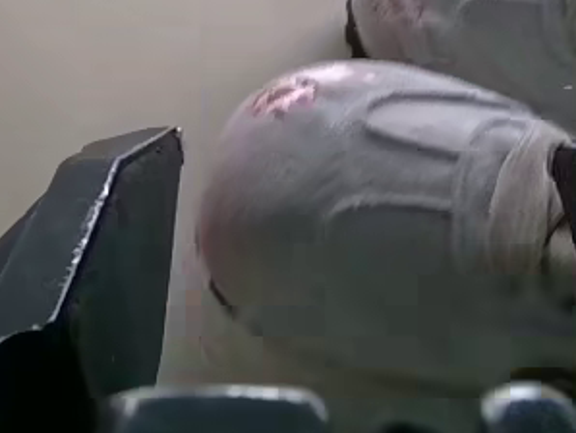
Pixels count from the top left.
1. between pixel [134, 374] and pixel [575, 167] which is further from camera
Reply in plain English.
Farther: pixel [575, 167]
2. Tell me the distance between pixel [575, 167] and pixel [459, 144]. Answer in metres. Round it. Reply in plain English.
It comes to 0.02 meters.
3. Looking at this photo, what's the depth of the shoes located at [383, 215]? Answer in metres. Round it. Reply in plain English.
The shoes located at [383, 215] sits about 0.12 meters away.
